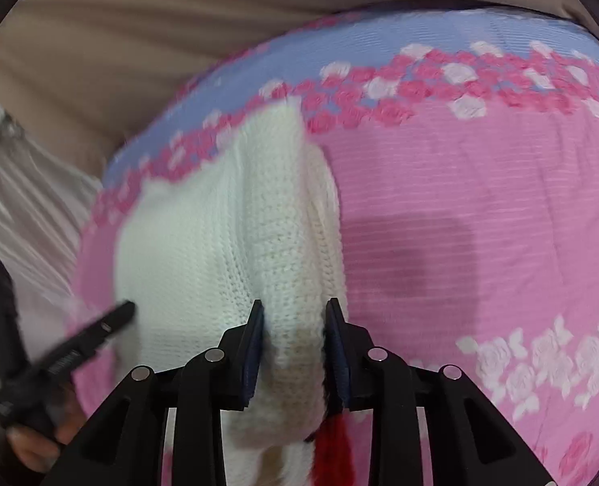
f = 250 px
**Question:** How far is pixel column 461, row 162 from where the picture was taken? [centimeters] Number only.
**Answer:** 14.4

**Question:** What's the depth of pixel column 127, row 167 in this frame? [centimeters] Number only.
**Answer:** 43.4

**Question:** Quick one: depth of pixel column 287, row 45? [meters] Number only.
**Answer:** 0.310

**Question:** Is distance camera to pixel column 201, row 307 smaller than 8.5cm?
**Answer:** No.

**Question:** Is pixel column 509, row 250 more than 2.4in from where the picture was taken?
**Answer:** Yes.

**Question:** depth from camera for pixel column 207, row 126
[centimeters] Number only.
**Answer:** 30.7

